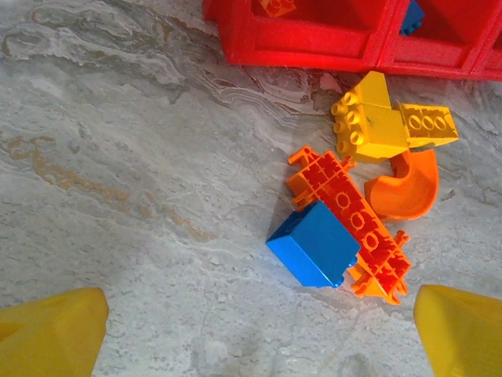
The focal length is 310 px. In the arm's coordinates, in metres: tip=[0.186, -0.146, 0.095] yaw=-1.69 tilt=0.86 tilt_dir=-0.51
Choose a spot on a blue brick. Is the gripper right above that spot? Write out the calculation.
Blue brick: pixel (312, 243)
Going straight down, the gripper lands at: (195, 300)
Error right in the image: about 0.056 m
Error up in the image: about 0.030 m
Image right, in the arm's axes = (cos(yaw), sin(yaw)) = (cos(-1.69), sin(-1.69)) = (-0.119, -0.993)
Image up, in the arm's axes = (-sin(yaw), cos(yaw)) = (0.993, -0.119)
Move = error right * image right + error up * image up = 0.056 * (-0.119, -0.993) + 0.030 * (0.993, -0.119) = (0.023, -0.059) m
Target = tip + move = (0.186, -0.146) + (0.023, -0.059) = (0.209, -0.205) m
Length of the move = sqrt(0.023^2 + (-0.059)^2) = 0.063 m
Lined up (within 0.02 m)? 0.063 >= 0.02, so no
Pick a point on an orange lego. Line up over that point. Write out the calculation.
Orange lego: pixel (403, 196)
Going straight down, the gripper lands at: (195, 300)
Error right in the image: about 0.154 m
Error up in the image: about 0.074 m
Image right, in the arm's axes = (cos(yaw), sin(yaw)) = (cos(-1.69), sin(-1.69)) = (-0.119, -0.993)
Image up, in the arm's axes = (-sin(yaw), cos(yaw)) = (0.993, -0.119)
Move = error right * image right + error up * image up = 0.154 * (-0.119, -0.993) + 0.074 * (0.993, -0.119) = (0.055, -0.162) m
Target = tip + move = (0.186, -0.146) + (0.055, -0.162) = (0.241, -0.308) m
Length of the move = sqrt(0.055^2 + (-0.162)^2) = 0.171 m
Lined up before moving (within 0.02 m)? 0.171 >= 0.02, so no
